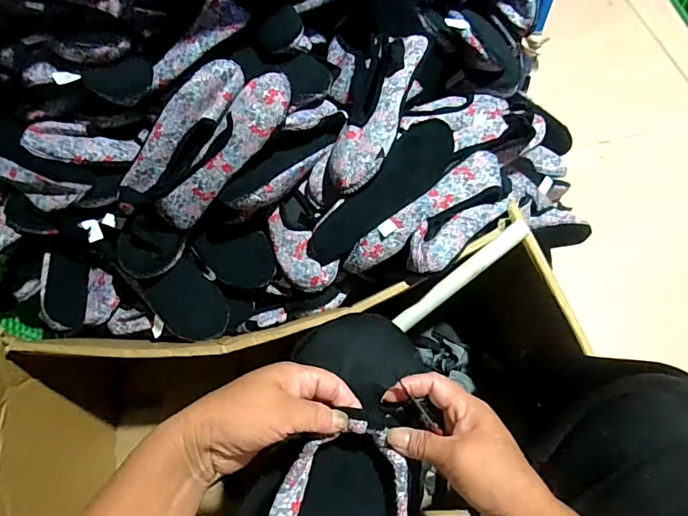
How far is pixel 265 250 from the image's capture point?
69.5 centimetres

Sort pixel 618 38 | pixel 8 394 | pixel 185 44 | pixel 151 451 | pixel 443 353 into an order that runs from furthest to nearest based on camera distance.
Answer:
pixel 618 38, pixel 443 353, pixel 185 44, pixel 8 394, pixel 151 451

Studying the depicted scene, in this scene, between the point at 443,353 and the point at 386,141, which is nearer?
the point at 386,141

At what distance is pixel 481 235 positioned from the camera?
0.629 metres

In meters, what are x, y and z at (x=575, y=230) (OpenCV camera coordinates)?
(0.379, -0.045, 0.744)

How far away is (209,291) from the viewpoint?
694 millimetres

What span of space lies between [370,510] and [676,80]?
4.277 ft

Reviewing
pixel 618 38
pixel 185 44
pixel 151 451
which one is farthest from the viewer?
pixel 618 38

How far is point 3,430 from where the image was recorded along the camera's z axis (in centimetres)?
57.8

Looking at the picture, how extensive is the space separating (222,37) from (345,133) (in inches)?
9.63

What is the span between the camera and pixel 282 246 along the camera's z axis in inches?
26.20

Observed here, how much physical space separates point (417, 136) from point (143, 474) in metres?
0.531

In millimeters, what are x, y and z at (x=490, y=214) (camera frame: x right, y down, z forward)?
(200, -60, 619)

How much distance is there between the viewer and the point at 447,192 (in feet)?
2.060

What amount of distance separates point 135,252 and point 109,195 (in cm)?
9.9

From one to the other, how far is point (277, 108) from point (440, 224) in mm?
270

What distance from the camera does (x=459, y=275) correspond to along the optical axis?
2.048 ft

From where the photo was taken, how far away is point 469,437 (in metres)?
0.336

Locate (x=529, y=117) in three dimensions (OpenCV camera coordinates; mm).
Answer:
(267, -203, 656)

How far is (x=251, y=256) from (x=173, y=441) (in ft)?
1.319

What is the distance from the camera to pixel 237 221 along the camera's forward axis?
686mm

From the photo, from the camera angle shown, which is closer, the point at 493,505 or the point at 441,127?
the point at 493,505

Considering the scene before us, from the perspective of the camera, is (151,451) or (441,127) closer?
(151,451)
